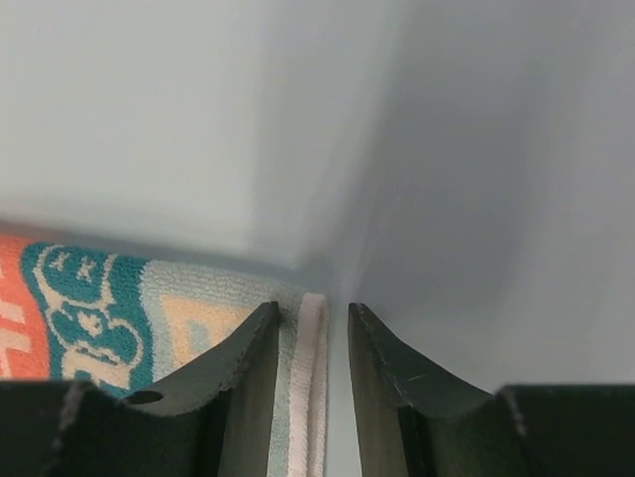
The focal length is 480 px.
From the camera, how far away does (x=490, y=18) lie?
12.9 cm

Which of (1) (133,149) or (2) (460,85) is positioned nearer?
(2) (460,85)

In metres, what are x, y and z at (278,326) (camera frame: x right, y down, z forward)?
(-0.012, 0.028, 0.156)

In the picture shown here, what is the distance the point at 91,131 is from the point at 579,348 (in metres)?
0.197

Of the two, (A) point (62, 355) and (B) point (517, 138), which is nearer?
(B) point (517, 138)

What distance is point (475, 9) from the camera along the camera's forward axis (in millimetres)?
129

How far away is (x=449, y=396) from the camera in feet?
0.240

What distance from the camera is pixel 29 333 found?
0.188 m

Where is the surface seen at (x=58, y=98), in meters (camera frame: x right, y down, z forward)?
(-0.107, -0.058, 0.195)

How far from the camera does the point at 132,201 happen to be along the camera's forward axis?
0.630 feet

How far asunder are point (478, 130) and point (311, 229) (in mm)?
64

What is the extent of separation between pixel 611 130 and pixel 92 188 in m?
0.189

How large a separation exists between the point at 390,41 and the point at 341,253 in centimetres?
6.9

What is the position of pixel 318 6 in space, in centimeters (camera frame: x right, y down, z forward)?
(0.1, -7.2, 14.4)

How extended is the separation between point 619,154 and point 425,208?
55 millimetres

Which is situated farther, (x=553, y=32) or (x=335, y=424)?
(x=335, y=424)

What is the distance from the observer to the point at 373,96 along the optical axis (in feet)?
0.480

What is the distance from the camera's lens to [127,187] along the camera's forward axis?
0.192 meters

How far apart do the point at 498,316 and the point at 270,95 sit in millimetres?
105

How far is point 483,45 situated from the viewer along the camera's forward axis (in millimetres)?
131

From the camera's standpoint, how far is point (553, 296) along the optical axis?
0.142 m
